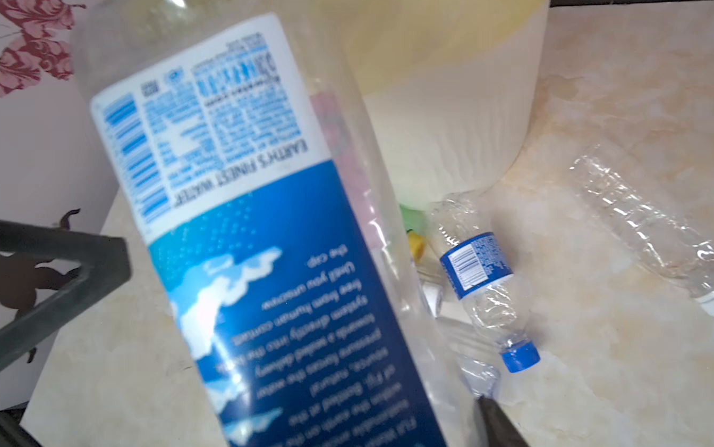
The scene depth at point (x=158, y=336) is 52.7 centimetres.
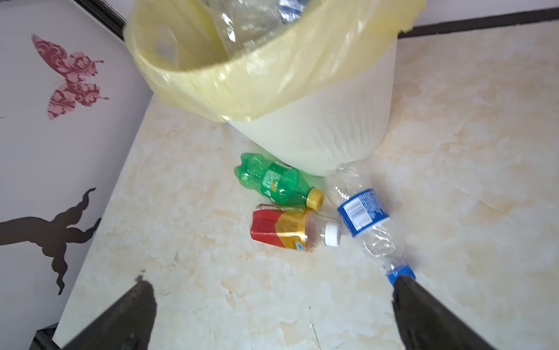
The scene depth at point (x=8, y=335) is 56.7 centimetres.
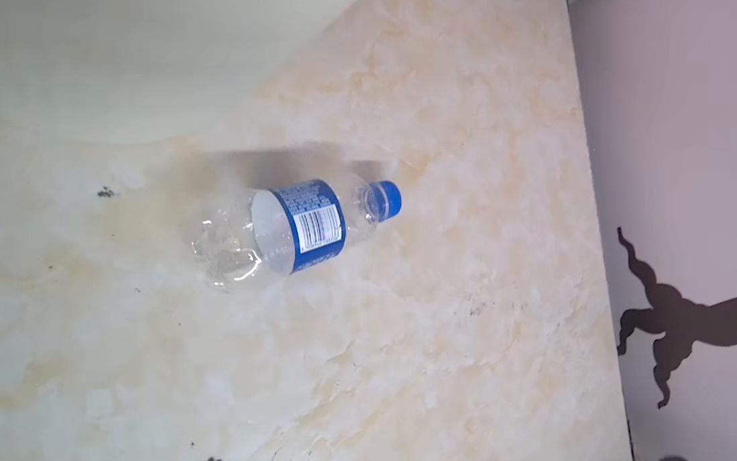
The scene depth at point (x=292, y=360) is 35.3 centimetres.
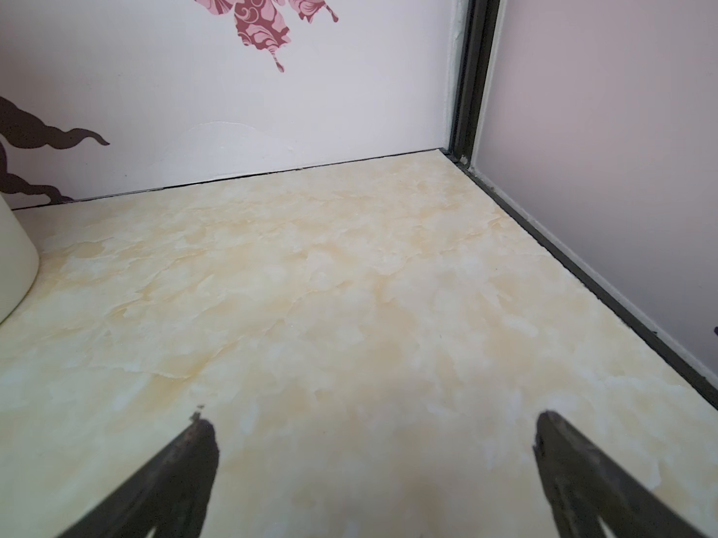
The scene depth at point (x=180, y=463) is 8.4 centimetres.
